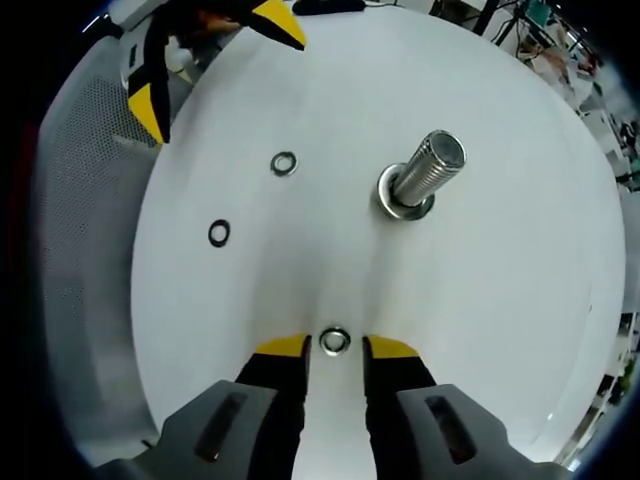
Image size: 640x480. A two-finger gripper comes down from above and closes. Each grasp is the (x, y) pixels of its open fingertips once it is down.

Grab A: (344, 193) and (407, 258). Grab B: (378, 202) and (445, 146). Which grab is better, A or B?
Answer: B

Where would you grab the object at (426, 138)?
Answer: [[388, 151], [448, 208]]

